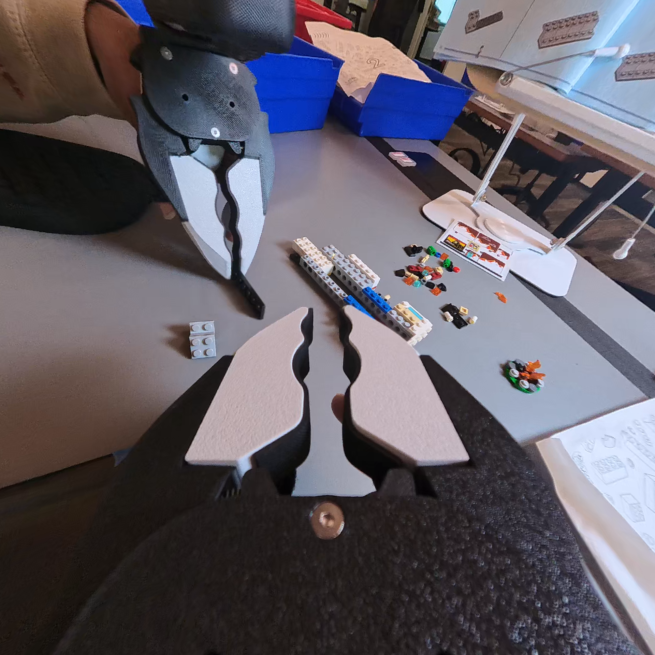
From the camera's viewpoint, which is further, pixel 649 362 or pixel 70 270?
pixel 649 362

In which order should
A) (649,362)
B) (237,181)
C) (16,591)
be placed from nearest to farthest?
1. (16,591)
2. (237,181)
3. (649,362)

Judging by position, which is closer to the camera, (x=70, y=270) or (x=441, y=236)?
(x=70, y=270)

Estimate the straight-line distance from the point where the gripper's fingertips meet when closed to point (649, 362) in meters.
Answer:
0.412

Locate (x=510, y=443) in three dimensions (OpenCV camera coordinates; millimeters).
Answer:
(45, 28, 67)

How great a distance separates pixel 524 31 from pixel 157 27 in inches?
14.04

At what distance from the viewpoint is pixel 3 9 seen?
17.1 centimetres

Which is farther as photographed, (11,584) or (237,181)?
(237,181)

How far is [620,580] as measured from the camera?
0.160 m

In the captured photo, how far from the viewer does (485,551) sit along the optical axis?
0.046 meters

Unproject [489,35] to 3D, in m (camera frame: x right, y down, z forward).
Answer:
(0.181, -0.327, 0.308)

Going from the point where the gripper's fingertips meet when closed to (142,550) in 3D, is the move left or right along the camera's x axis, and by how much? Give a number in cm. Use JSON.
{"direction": "left", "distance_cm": 3.1}

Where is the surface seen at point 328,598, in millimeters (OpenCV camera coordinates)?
(0, 40, 41)

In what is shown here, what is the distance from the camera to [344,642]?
37 millimetres

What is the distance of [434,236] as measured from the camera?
381 millimetres

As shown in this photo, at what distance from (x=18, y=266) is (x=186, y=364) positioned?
15.1 centimetres

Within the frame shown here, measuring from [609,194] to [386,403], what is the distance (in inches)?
75.04

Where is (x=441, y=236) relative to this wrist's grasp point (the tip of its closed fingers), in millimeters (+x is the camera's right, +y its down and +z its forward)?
(158, -116, 234)

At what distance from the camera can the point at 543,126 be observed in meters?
1.575

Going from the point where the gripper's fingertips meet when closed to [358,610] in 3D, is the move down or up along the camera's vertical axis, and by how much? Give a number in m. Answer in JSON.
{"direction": "down", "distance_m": 0.049}

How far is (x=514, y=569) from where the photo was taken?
0.044 m

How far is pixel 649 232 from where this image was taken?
3.061 metres

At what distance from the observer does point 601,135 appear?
0.272 m

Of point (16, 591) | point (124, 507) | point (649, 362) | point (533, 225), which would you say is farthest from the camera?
point (533, 225)

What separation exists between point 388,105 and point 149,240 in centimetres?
52.2

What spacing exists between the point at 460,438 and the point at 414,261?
0.293m

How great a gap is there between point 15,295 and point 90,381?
9.3 centimetres
